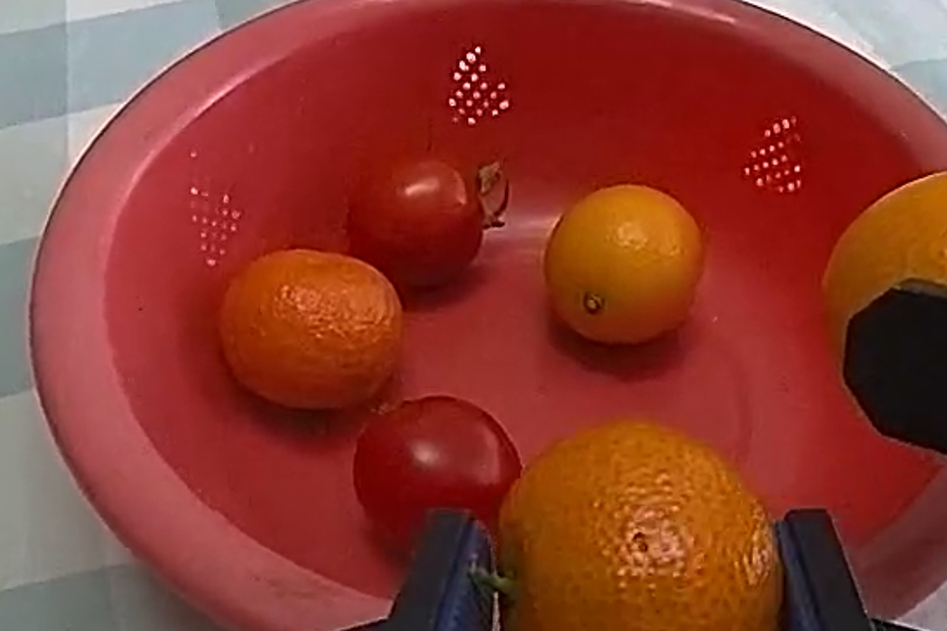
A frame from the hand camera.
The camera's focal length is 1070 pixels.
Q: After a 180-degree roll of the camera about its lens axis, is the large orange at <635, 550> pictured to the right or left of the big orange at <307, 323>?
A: Left.
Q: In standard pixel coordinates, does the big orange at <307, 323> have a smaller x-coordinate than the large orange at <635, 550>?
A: Yes.
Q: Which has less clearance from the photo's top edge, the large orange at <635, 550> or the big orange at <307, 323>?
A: The big orange.
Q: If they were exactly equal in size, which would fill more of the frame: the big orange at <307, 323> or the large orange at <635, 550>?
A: The large orange.
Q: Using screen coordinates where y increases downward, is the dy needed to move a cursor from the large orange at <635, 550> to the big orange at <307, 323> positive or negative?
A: Negative.
